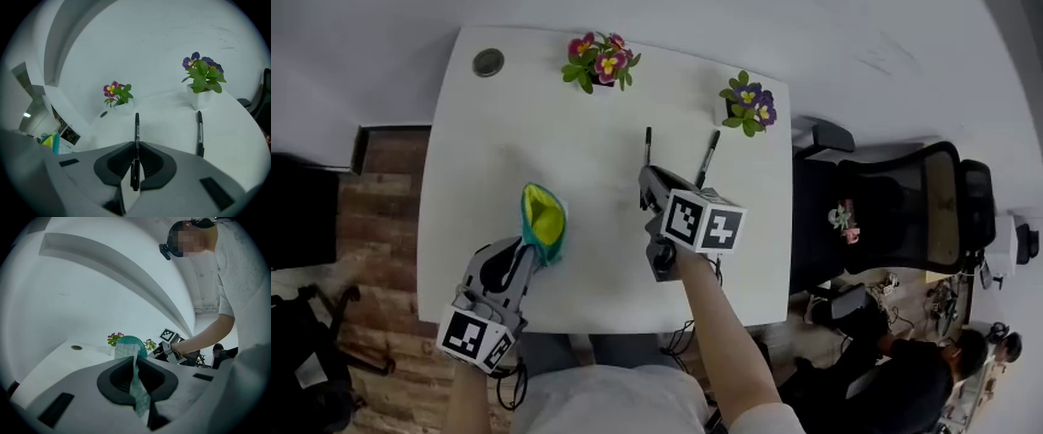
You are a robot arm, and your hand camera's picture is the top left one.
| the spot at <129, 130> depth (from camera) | 22.6 cm. |
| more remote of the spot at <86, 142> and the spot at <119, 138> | The spot at <86, 142>. |
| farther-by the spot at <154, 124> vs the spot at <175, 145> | 7.3 cm. |
